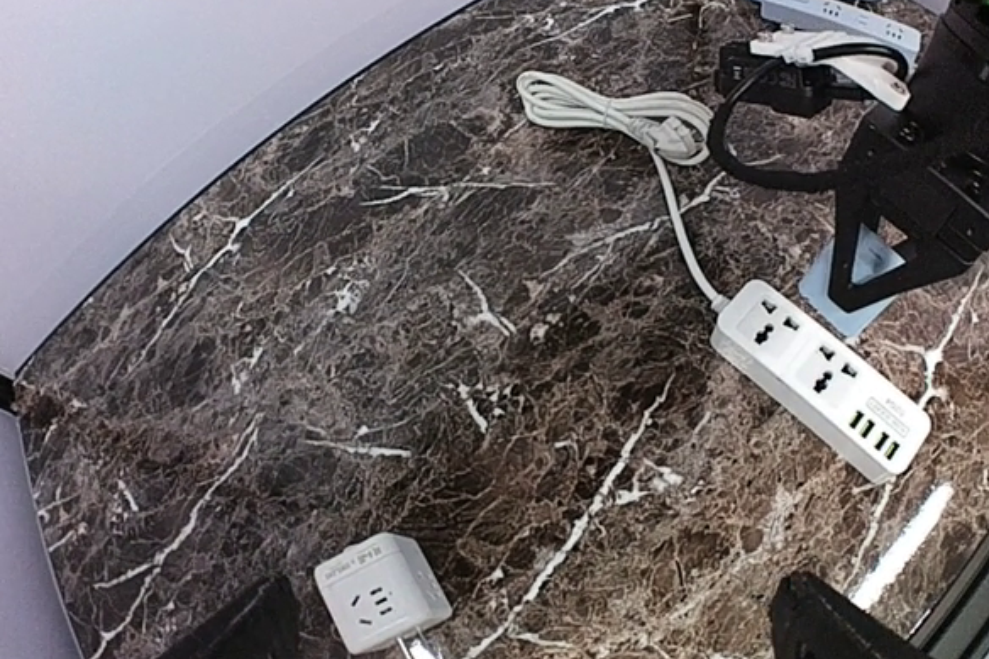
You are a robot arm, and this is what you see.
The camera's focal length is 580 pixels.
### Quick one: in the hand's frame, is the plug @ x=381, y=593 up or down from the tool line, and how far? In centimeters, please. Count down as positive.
17.4

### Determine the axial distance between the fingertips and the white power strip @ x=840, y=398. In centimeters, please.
21.0

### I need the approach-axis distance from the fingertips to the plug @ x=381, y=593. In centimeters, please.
13.7

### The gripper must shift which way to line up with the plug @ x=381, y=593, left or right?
left

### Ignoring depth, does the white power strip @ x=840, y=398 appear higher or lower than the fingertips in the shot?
higher

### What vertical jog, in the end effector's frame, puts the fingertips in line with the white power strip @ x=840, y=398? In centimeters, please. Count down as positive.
9.5

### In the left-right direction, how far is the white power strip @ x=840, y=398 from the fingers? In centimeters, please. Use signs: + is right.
19.0

